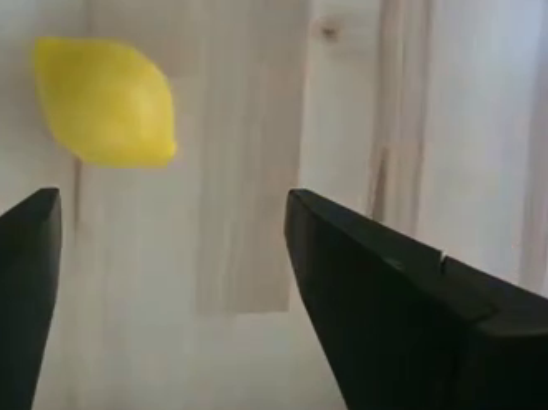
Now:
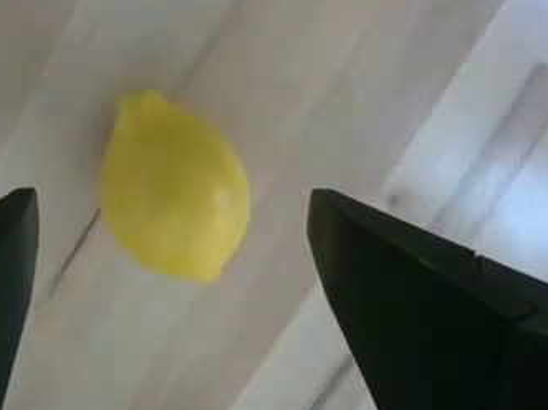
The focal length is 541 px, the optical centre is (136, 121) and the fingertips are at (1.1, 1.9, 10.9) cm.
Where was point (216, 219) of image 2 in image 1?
[140, 108]
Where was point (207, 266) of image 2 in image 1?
[161, 145]
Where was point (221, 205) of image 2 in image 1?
[139, 98]
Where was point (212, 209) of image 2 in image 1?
[134, 104]
